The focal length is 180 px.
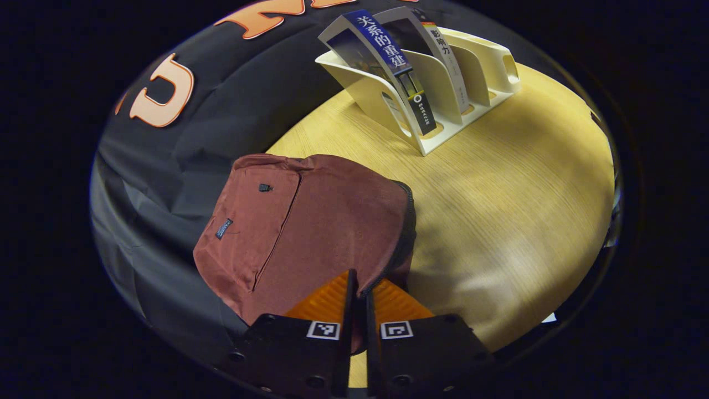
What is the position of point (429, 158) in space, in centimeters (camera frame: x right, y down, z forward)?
(10.6, -6.8, 22.3)

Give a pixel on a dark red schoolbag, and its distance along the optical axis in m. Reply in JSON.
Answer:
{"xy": [310, 222], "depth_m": 0.205}

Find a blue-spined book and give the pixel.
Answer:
(388,61)

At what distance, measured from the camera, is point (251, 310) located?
156mm

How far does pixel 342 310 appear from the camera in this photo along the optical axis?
8.3 cm

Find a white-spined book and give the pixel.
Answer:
(451, 61)

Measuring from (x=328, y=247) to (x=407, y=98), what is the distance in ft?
0.713

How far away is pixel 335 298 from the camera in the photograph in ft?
0.316

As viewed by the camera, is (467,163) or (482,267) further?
(467,163)

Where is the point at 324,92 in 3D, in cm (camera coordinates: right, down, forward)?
(-9.7, -41.8, 49.3)

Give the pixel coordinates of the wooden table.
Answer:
[526,194]

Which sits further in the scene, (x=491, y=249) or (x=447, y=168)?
(x=447, y=168)

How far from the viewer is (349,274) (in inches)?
5.11

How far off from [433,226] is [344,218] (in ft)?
0.328

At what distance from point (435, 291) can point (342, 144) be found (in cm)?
33.2

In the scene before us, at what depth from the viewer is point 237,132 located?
45.9 cm

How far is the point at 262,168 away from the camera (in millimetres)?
301

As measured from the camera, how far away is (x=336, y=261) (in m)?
0.167

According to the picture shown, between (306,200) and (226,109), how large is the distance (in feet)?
1.568

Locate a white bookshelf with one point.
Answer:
(476, 72)

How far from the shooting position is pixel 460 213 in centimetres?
17.4

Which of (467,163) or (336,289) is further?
(467,163)
